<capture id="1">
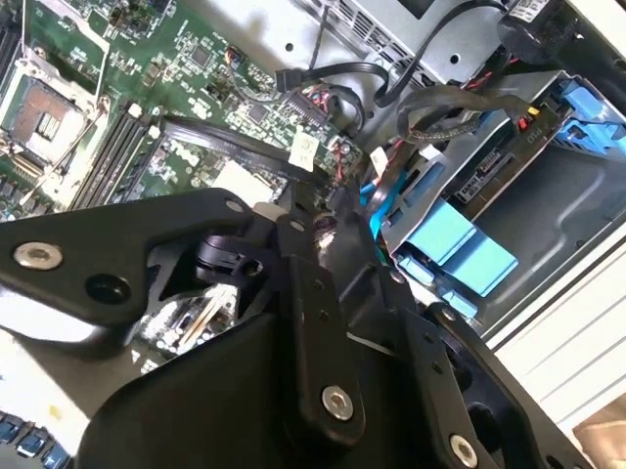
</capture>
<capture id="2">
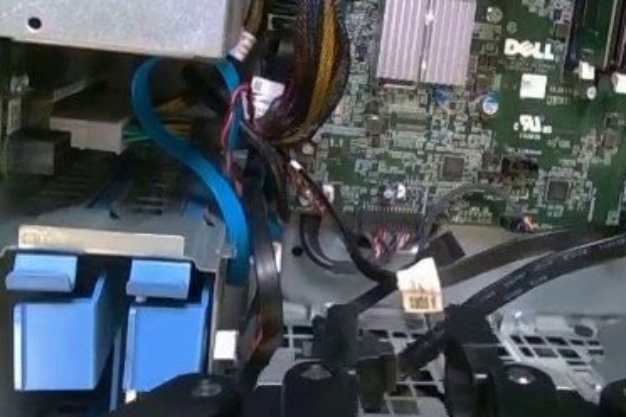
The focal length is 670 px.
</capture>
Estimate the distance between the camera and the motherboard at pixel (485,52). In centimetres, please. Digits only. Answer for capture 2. 32.4
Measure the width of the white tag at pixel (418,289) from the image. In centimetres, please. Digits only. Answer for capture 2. 1.3
